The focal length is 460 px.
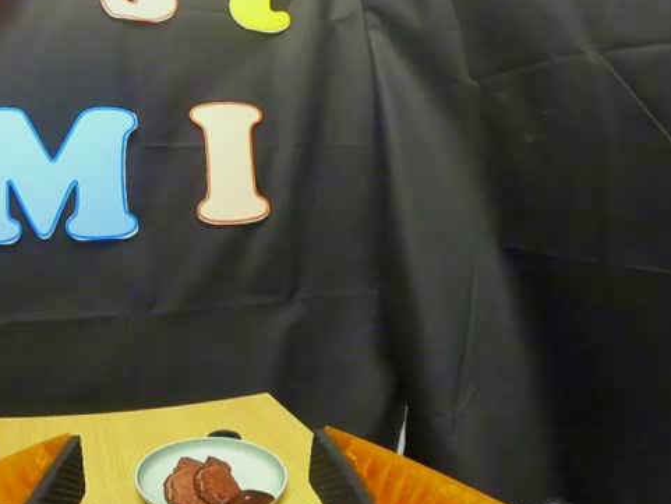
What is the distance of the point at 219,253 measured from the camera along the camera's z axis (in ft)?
2.94

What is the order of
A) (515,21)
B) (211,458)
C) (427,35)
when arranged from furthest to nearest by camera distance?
(427,35) > (515,21) > (211,458)

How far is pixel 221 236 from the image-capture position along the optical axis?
35.23 inches

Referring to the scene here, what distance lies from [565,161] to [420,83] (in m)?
0.41

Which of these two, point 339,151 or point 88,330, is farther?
point 339,151

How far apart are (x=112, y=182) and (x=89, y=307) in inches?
11.20

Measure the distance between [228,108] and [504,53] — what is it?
23.91 inches

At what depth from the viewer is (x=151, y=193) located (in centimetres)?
81.9

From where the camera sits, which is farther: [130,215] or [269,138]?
[269,138]

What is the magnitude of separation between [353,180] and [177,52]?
1.657 ft

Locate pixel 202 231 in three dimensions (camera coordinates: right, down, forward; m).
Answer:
(-0.264, -0.048, 0.875)

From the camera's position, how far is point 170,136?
0.83 m

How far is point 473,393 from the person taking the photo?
867mm

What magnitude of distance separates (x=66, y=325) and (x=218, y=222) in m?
0.39

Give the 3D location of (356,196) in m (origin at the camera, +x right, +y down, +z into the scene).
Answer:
(0.051, -0.142, 1.026)

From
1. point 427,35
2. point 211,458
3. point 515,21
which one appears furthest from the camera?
point 427,35

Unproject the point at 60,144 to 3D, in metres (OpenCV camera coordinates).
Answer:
(-0.509, -0.240, 0.718)

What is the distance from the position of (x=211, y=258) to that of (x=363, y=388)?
0.47m

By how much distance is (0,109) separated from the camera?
644 millimetres

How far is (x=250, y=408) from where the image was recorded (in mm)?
764

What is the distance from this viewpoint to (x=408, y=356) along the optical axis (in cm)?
92.8

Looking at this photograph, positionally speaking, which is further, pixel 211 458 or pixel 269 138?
pixel 269 138

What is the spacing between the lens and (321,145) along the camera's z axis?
1.01 m
